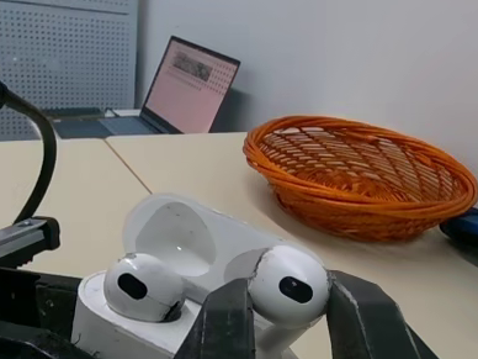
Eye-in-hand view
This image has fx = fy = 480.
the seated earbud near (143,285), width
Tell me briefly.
Width-wise, the seated earbud near (143,285) comes in at 0.019m.
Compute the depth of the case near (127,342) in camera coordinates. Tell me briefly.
The estimated depth of the case near (127,342) from the camera is 0.111m.
